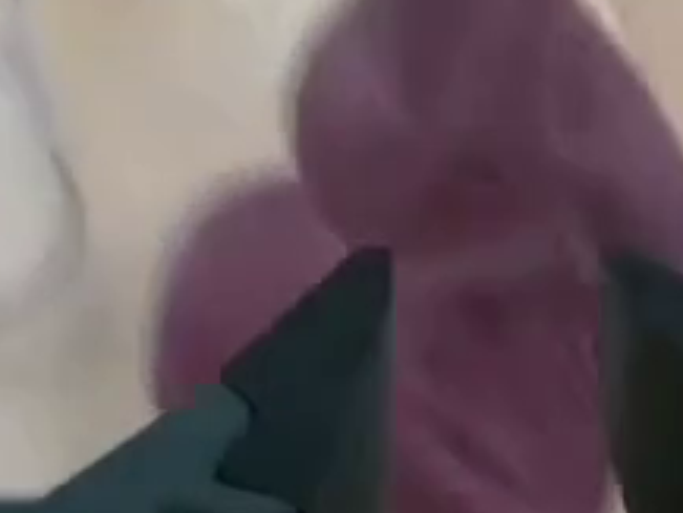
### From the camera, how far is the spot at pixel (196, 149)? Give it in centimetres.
About 46.0 cm.

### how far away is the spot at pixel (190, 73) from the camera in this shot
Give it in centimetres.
About 47.1 cm.

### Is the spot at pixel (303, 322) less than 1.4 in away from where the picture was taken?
No.

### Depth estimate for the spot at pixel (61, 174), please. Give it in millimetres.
About 455 mm.

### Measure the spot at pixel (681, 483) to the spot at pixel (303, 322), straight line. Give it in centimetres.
About 3.3 cm.

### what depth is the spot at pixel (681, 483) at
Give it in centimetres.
About 8.4 cm.

